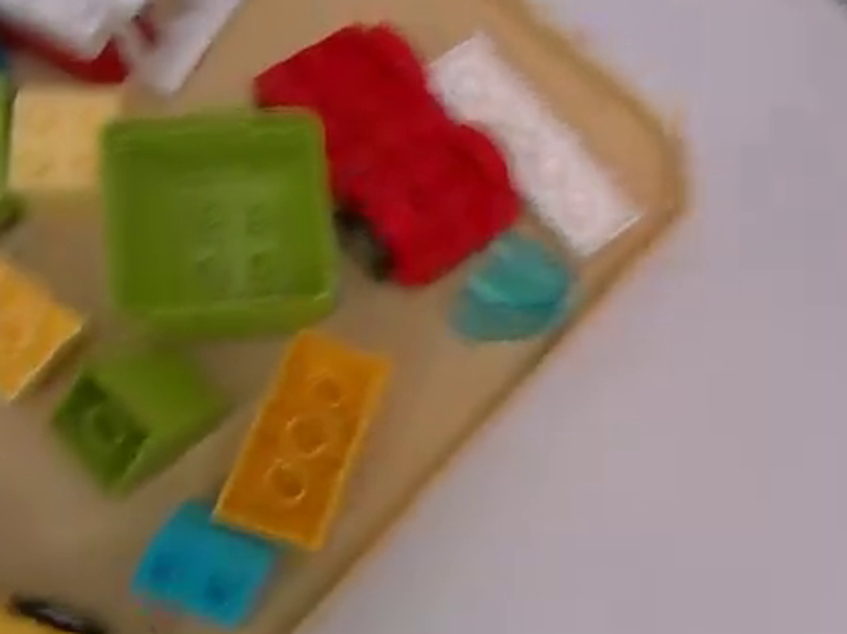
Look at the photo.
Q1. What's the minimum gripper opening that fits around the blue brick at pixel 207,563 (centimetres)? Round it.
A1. 3

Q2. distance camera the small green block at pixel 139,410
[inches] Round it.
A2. 9

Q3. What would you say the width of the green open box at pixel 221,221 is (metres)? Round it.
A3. 0.06

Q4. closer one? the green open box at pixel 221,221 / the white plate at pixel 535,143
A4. green open box

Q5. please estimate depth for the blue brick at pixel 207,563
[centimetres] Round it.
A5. 23

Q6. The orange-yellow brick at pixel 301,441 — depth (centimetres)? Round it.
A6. 25

